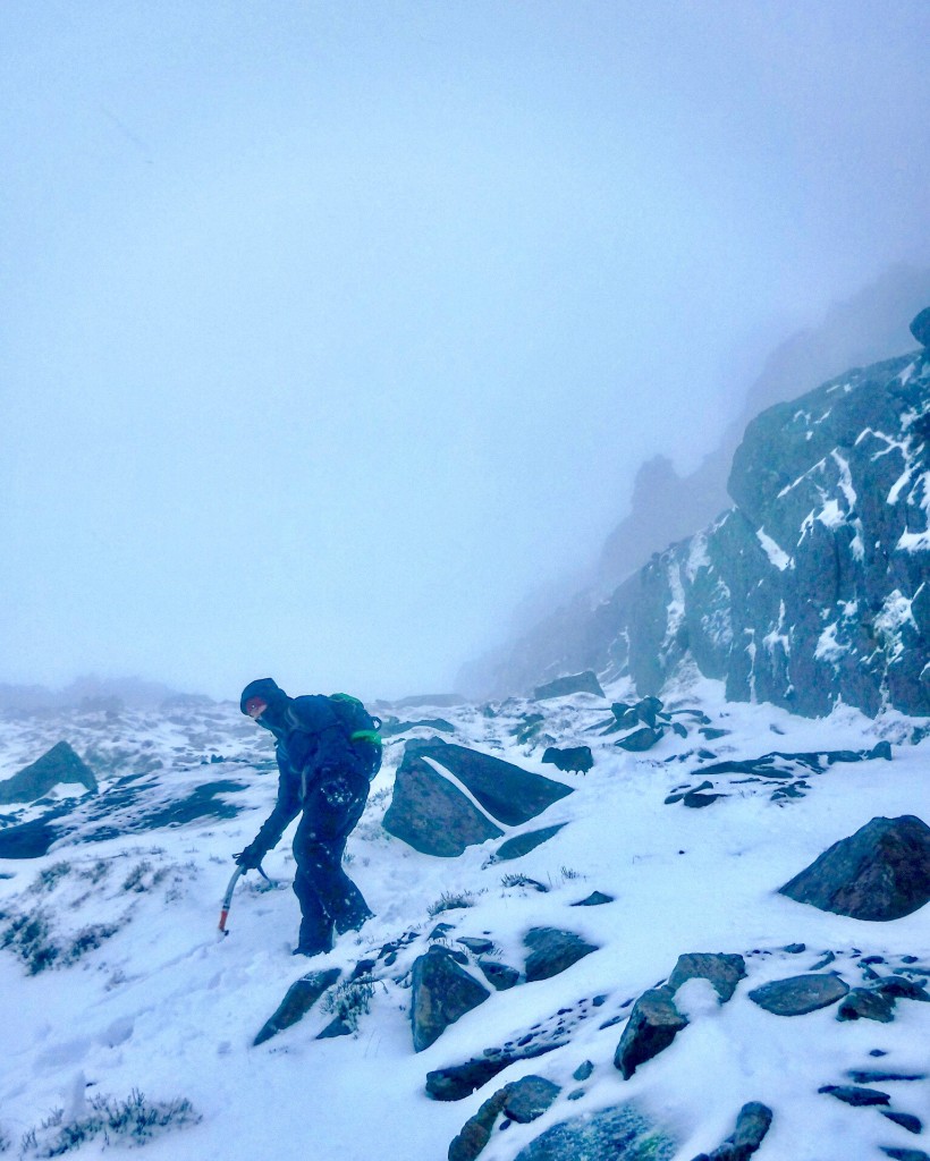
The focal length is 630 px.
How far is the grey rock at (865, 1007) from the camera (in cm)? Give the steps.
Endpoints: (839, 1005), (894, 1007)
Physical size ≈ 31.8 cm
Size in the image = √((894 - 839)² + (1007 - 1005)²) = 55 px
Distance from the camera = focal length × physical size / size in the image = 630 × 31.8 / 55 = 364.3 cm
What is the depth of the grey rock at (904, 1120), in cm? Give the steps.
Endpoints: (880, 1108), (922, 1129)
Physical size ≈ 19.3 cm
Size in the image = √((922 - 880)² + (1129 - 1108)²) = 47 px
Distance from the camera = focal length × physical size / size in the image = 630 × 19.3 / 47 = 258.7 cm
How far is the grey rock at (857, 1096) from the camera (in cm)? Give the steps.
Endpoints: (817, 1090), (889, 1103)
Physical size ≈ 32.5 cm
Size in the image = √((889 - 817)² + (1103 - 1090)²) = 73 px
Distance from the camera = focal length × physical size / size in the image = 630 × 32.5 / 73 = 280.5 cm
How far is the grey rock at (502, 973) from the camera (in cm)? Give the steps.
Endpoints: (478, 963), (518, 982)
Physical size ≈ 42.8 cm
Size in the image = √((518 - 478)² + (982 - 963)²) = 44 px
Distance from the camera = focal length × physical size / size in the image = 630 × 42.8 / 44 = 612.8 cm
